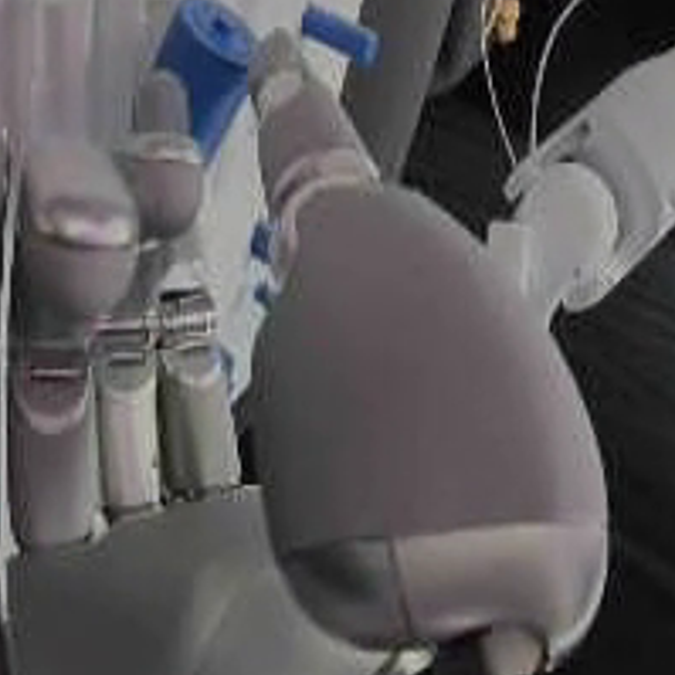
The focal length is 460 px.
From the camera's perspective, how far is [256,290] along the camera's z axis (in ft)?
1.105

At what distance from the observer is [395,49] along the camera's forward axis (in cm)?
43.7

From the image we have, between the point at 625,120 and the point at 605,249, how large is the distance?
88 millimetres

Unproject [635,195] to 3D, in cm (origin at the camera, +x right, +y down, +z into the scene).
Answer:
(23.4, -7.5, 31.3)

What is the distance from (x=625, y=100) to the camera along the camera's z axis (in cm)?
32.0

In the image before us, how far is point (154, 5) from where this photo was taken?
13.3cm

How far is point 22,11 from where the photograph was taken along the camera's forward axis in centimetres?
9.0

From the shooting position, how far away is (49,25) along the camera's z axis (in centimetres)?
10.0

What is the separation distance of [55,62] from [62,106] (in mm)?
13

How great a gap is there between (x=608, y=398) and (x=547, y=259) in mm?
1344

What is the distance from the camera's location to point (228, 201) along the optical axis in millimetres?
248

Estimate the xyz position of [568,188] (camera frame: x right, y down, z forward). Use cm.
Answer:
(17.7, -8.1, 31.9)

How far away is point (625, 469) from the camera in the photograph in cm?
125.0

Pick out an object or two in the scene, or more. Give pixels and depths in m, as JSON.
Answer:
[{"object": "short blue peg", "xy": [201, 49], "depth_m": 0.126}]
